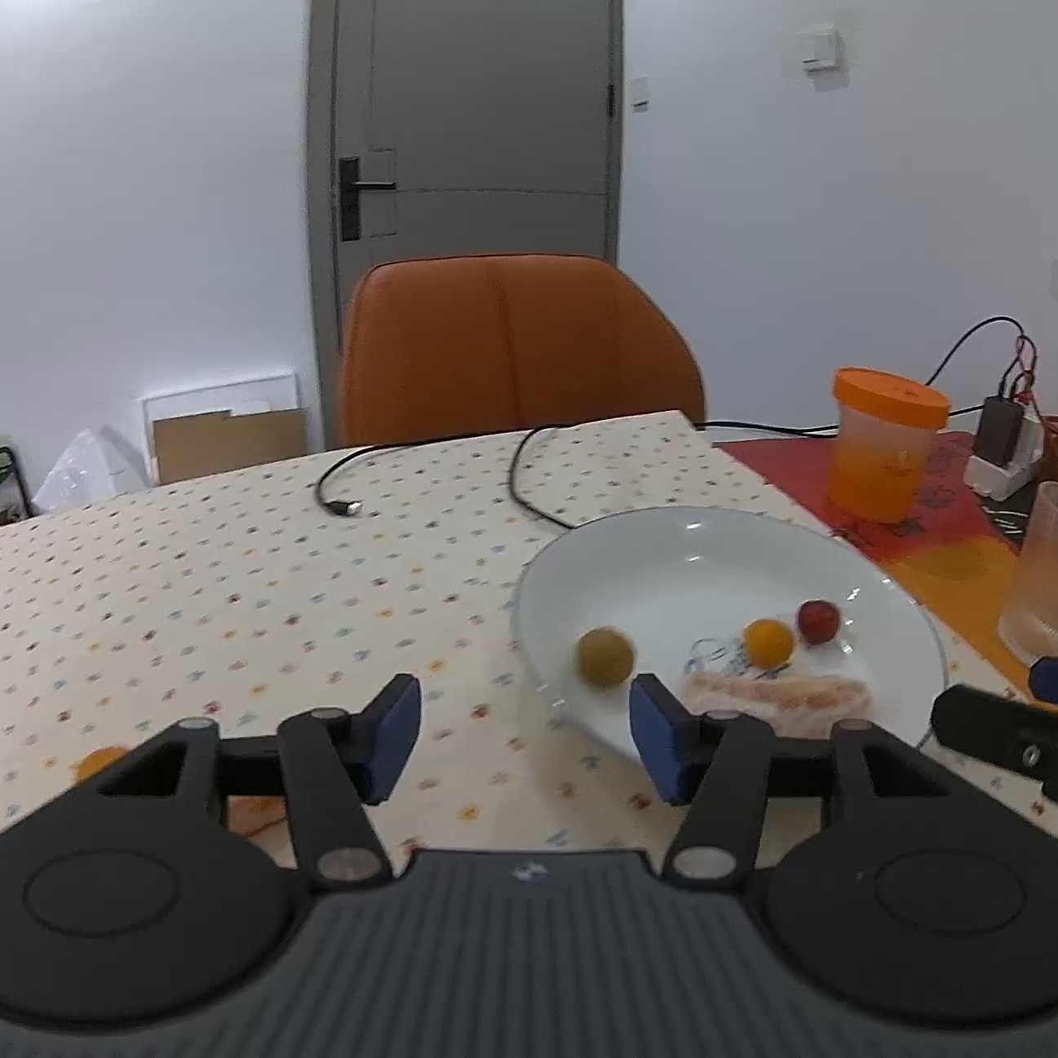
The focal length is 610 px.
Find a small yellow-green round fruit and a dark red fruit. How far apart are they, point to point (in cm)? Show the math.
Small yellow-green round fruit: pixel (605, 655), depth ≈ 26.2 cm
Dark red fruit: pixel (817, 618), depth ≈ 28.6 cm
Gap across the image ≈ 11.5 cm
Depth gap = 28.6 - 26.2 = 2.4 cm
Distance = sqrt(gap across the image^2 + depth gap^2) = sqrt(11.5^2 + 2.4^2) = 11.7 cm
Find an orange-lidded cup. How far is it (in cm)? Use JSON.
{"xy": [889, 417], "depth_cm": 38.8}
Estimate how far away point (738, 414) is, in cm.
129.7
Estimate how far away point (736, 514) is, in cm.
34.6
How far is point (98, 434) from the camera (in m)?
1.406
